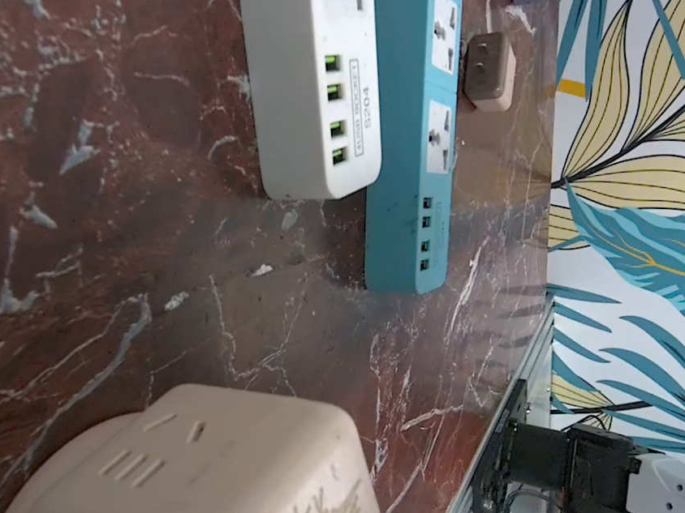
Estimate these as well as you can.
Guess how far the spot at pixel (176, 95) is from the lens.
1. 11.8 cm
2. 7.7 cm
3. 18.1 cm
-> 3. 18.1 cm
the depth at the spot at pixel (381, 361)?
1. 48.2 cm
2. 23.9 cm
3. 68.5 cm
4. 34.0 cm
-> 4. 34.0 cm
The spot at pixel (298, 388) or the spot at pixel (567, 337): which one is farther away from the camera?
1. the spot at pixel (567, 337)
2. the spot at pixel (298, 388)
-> 1. the spot at pixel (567, 337)
